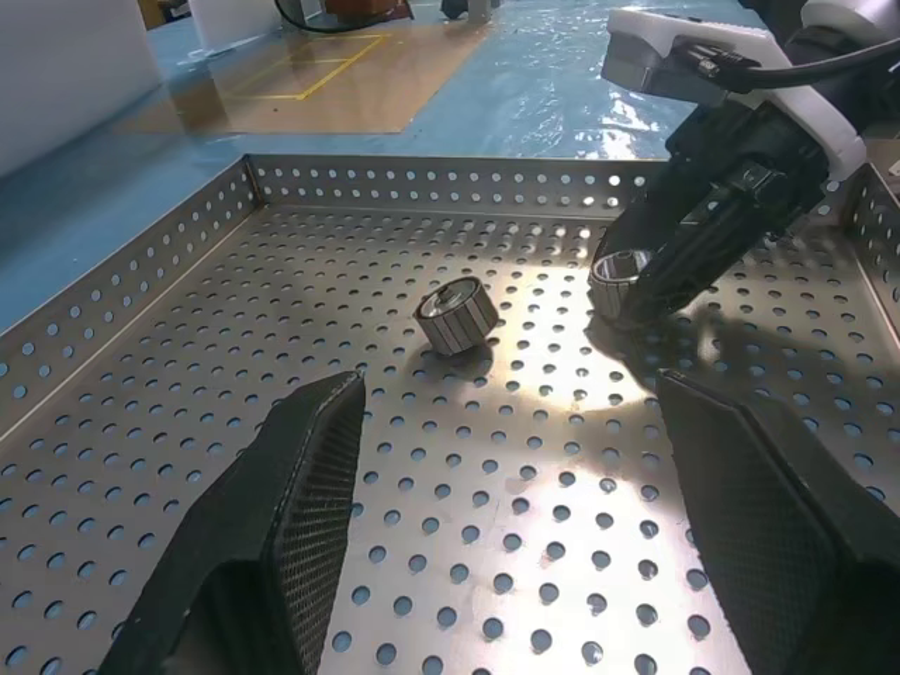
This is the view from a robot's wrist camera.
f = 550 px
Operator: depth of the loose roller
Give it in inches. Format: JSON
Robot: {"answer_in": 9.9}
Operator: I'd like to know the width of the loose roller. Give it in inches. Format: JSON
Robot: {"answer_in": 1.4}
